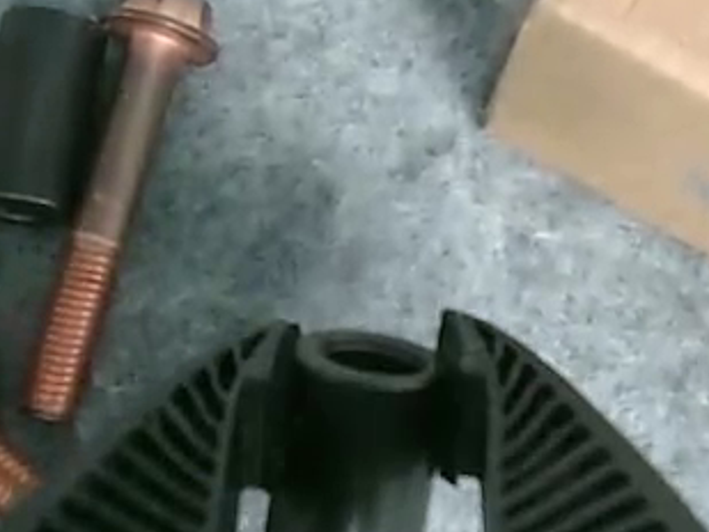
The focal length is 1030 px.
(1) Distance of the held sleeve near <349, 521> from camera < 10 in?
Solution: Yes
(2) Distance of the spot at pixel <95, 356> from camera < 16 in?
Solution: Yes
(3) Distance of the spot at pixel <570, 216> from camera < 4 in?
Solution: No
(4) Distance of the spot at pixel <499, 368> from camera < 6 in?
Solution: Yes
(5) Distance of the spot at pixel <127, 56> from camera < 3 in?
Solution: No
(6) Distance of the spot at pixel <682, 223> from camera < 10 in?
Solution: Yes
